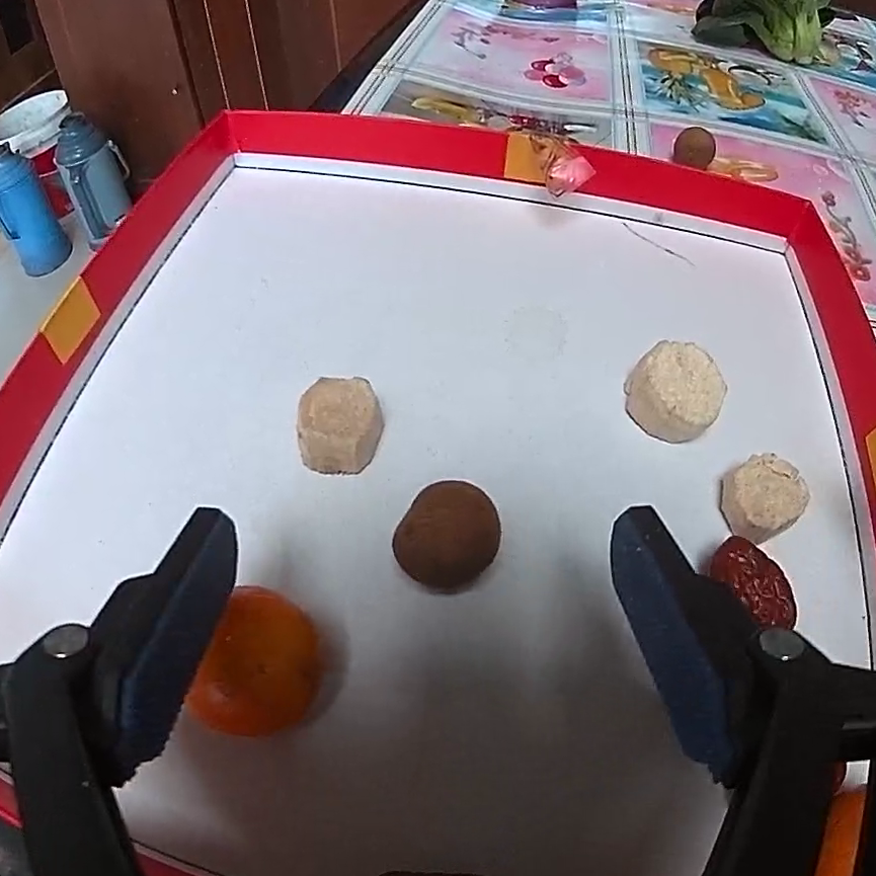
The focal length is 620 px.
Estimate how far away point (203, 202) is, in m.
0.245
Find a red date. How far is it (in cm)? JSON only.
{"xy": [752, 578], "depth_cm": 13.0}
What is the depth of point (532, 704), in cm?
12.5
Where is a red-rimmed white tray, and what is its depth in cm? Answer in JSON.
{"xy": [266, 129], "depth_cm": 25.3}
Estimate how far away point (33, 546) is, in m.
0.148
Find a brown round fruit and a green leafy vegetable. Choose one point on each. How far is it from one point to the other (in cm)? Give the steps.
Brown round fruit: at (447, 537), depth ≈ 13.5 cm
Green leafy vegetable: at (771, 8), depth ≈ 37.2 cm
Offset in the image plane ≈ 40.9 cm
Depth offset = 37.2 − 13.5 = 23.7 cm
Distance = √(offset in the image plane² + depth offset²) = √(40.9² + 23.7²) = 47.3 cm
